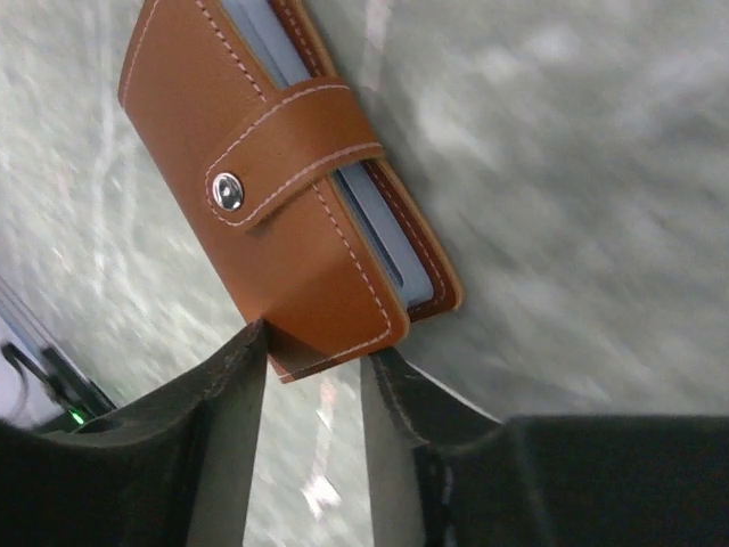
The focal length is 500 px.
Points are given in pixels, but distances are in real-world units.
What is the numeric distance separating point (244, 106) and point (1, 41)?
0.250 meters

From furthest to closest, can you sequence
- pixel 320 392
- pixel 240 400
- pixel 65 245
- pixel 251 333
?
pixel 65 245 > pixel 320 392 > pixel 251 333 > pixel 240 400

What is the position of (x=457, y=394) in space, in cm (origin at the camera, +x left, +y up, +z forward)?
(-2.6, -3.5, 14.4)

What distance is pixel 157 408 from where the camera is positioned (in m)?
0.080

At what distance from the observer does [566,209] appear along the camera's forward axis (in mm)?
105

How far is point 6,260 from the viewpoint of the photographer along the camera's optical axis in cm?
44.6

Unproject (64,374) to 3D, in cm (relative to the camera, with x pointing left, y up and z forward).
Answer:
(27.1, -9.1, 42.6)

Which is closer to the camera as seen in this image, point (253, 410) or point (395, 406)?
point (395, 406)

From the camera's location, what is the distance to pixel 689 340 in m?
0.100

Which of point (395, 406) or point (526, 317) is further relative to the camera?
point (526, 317)

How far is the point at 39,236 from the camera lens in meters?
0.350

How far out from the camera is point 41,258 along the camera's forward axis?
36.7 cm

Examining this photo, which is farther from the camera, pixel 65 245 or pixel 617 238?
pixel 65 245

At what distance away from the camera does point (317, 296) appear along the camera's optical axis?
12.6 cm

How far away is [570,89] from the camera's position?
97 millimetres

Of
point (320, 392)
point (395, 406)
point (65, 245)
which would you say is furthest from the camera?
point (65, 245)

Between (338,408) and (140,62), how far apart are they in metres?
0.132

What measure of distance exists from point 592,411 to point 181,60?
133mm

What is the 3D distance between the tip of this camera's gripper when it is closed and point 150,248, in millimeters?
129

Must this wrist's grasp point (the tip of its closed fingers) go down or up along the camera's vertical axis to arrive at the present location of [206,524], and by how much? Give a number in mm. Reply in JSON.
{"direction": "down", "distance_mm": 24}

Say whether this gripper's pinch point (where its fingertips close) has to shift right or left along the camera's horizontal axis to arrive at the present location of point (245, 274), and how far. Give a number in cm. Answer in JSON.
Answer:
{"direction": "left", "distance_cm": 1.9}

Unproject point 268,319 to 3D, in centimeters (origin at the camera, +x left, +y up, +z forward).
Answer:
(2.8, -1.4, 14.3)

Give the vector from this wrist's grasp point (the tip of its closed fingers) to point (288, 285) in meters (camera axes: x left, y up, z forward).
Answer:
(0.004, 0.015, -0.018)

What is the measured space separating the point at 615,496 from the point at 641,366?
8.8cm

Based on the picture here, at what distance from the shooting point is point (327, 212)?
11.3cm
